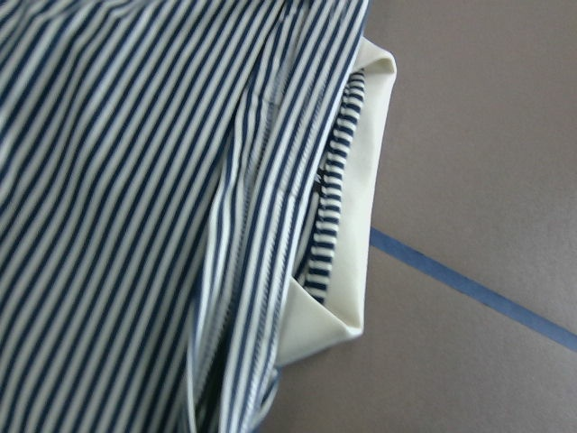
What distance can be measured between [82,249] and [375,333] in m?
0.144

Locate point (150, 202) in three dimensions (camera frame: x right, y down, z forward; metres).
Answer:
(-0.061, -0.006, 0.183)

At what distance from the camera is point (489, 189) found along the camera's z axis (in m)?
0.268

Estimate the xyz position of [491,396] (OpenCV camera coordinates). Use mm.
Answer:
(111, 99, 228)

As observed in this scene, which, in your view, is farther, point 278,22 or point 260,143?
point 278,22

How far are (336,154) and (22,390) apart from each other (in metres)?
0.171

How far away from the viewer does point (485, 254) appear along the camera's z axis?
0.828ft

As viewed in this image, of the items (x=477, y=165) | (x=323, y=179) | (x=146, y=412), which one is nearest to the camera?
(x=146, y=412)

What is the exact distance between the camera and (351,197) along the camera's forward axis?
216mm

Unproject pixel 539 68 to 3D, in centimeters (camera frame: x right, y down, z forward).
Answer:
(19.1, -11.2, 31.7)

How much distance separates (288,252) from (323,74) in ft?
0.325

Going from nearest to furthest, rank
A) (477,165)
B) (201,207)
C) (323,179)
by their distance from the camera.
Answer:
(201,207) < (323,179) < (477,165)

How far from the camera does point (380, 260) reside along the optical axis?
0.227 metres

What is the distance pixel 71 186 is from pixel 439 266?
0.193 metres

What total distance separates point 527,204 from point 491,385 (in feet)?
0.395

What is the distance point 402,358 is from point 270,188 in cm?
11.2

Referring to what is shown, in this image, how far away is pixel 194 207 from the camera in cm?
18.8

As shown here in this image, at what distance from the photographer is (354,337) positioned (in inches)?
8.27

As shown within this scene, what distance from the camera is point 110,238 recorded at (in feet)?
0.572

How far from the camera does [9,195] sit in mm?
170

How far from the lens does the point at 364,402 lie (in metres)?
0.203

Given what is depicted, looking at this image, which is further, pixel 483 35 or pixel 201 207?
pixel 483 35
